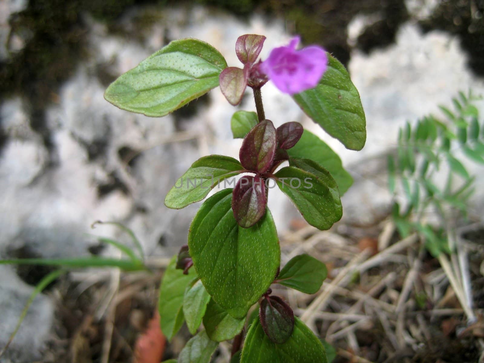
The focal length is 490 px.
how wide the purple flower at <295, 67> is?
11 mm
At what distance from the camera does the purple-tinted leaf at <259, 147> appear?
89 mm
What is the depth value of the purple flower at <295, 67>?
80 mm
